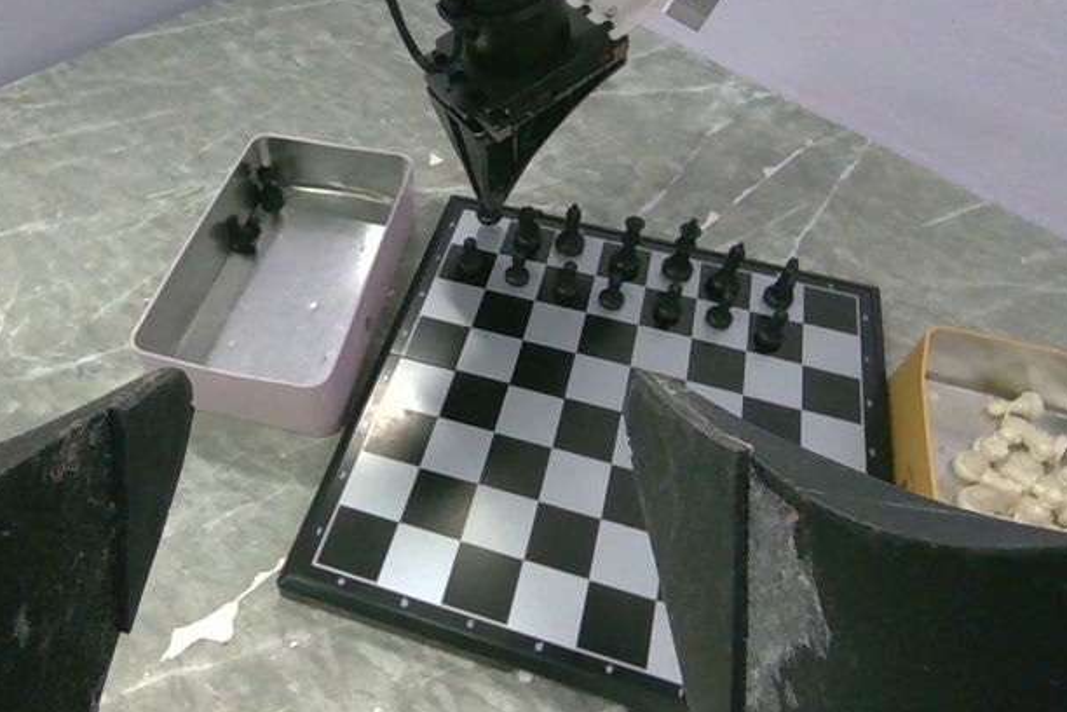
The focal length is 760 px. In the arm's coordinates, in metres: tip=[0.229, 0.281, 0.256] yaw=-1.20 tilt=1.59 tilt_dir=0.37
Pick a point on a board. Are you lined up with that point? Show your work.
Board: at (469, 541)
Going straight down, the gripper lands at: (422, 707)
Offset right in the picture ≈ 0.022 m
Offset up in the picture ≈ 0.070 m
Picture right, in the arm's axes = (cos(yaw), sin(yaw)) = (cos(-1.20), sin(-1.20)) = (0.362, -0.932)
Picture up, in the arm's axes = (-sin(yaw), cos(yaw)) = (0.932, 0.362)
Move = offset right × picture right + offset up × picture up = 0.022 × (0.362, -0.932) + 0.070 × (0.932, 0.362) = (0.073, 0.005) m
Goal = tip + move = (0.229, 0.281) + (0.073, 0.005) = (0.302, 0.286) m
Length of the move = √(0.073² + 0.005²) = 0.073 m
Lined up (within 0.02 m)? 0.073 ≥ 0.02, so no
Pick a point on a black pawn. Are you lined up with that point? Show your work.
Black pawn: at (567, 241)
Going straight down, the gripper lands at: (422, 707)
Offset right in the picture ≈ 0.090 m
Offset up in the picture ≈ 0.263 m
Picture right, in the arm's axes = (cos(yaw), sin(yaw)) = (cos(-1.20), sin(-1.20)) = (0.362, -0.932)
Picture up, in the arm's axes = (-sin(yaw), cos(yaw)) = (0.932, 0.362)
Move = offset right × picture right + offset up × picture up = 0.090 × (0.362, -0.932) + 0.263 × (0.932, 0.362) = (0.278, 0.011) m
Goal = tip + move = (0.229, 0.281) + (0.278, 0.011) = (0.507, 0.292) m
Length of the move = √(0.278² + 0.011²) = 0.278 m
Lined up (within 0.02 m)? 0.278 ≥ 0.02, so no
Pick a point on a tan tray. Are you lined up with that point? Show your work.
Tan tray: at (968, 369)
Going straight down, the gripper lands at: (422, 707)
Offset right in the picture ≈ 0.312 m
Offset up in the picture ≈ 0.171 m
Picture right, in the arm's axes = (cos(yaw), sin(yaw)) = (cos(-1.20), sin(-1.20)) = (0.362, -0.932)
Picture up, in the arm's axes = (-sin(yaw), cos(yaw)) = (0.932, 0.362)
Move = offset right × picture right + offset up × picture up = 0.312 × (0.362, -0.932) + 0.171 × (0.932, 0.362) = (0.272, -0.229) m
Goal = tip + move = (0.229, 0.281) + (0.272, -0.229) = (0.501, 0.052) m
Length of the move = √(0.272² + (-0.229)²) = 0.356 m
Lined up (within 0.02 m)? 0.356 ≥ 0.02, so no
